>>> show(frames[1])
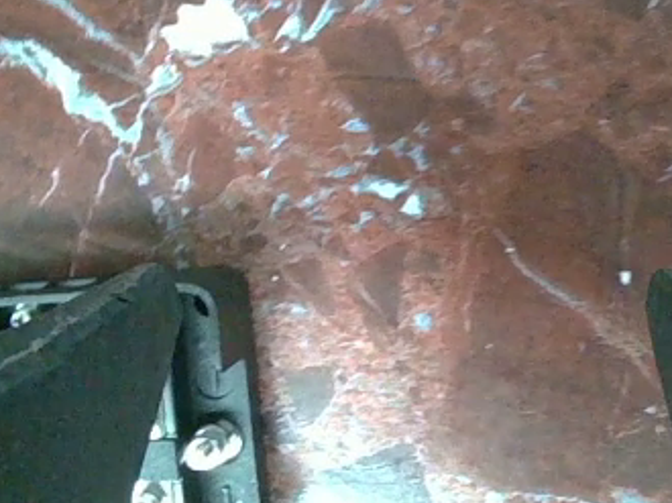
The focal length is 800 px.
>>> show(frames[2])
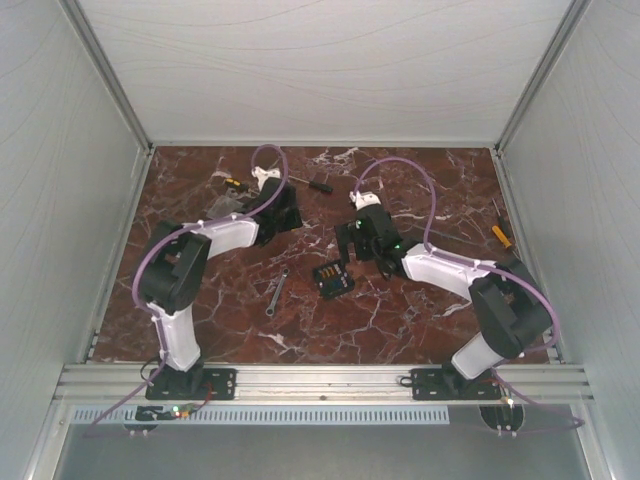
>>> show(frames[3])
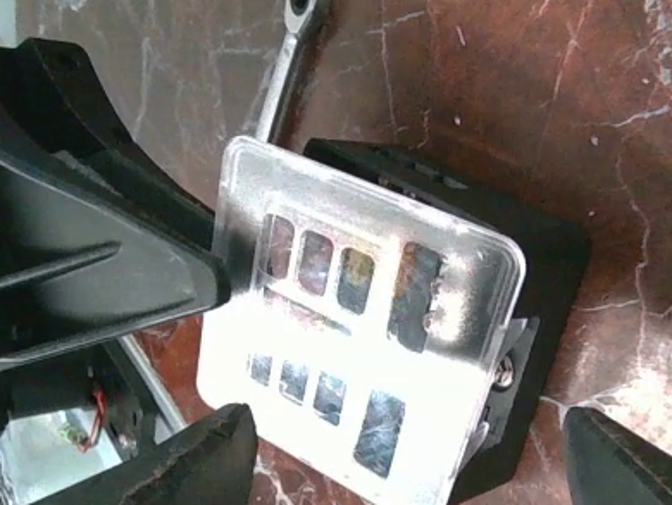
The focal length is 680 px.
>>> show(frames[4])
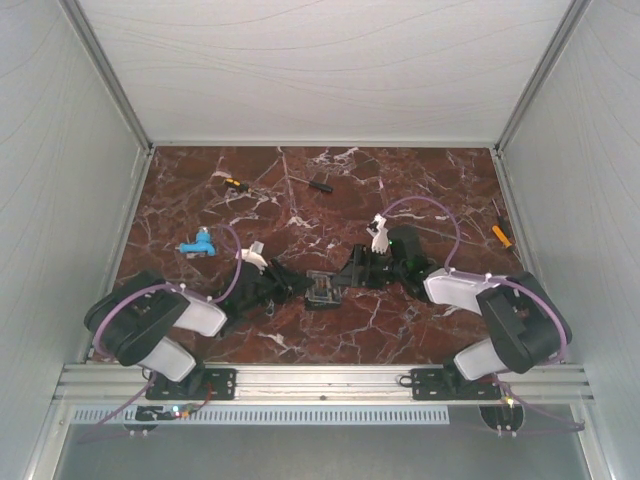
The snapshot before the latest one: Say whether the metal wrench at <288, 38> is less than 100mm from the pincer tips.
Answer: no
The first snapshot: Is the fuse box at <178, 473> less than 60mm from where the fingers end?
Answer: no
